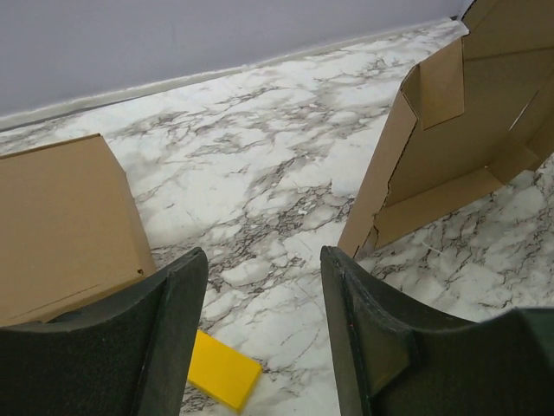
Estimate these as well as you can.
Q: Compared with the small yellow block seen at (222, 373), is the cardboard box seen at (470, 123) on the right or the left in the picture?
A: Right.
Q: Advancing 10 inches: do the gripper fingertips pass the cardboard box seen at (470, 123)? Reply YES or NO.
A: YES.
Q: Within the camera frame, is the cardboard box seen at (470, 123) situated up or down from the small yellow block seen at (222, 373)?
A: Up.
